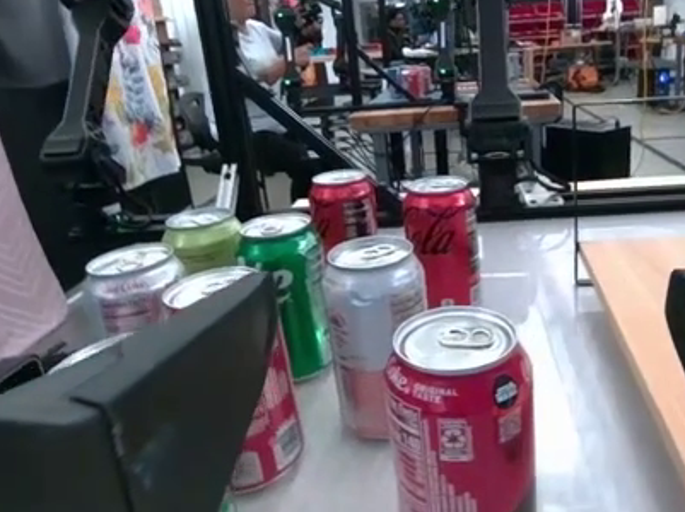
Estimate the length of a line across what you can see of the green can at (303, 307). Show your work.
True size ≈ 12.9 cm
Edges: (265, 216), (327, 365)
Apparent size = √((327 − 265)² + (365 − 216)²) = 161 px
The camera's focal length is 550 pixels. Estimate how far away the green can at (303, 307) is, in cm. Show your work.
Depth = focal length × true size ÷ apparent size = 550 × 12.9 ÷ 161 = 44.1 cm
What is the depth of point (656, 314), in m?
0.398
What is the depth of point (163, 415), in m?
0.069
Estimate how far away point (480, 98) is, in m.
0.729
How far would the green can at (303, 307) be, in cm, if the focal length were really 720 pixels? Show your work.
Depth = focal length × true size ÷ apparent size = 720 × 12.9 ÷ 161 = 57.7 cm
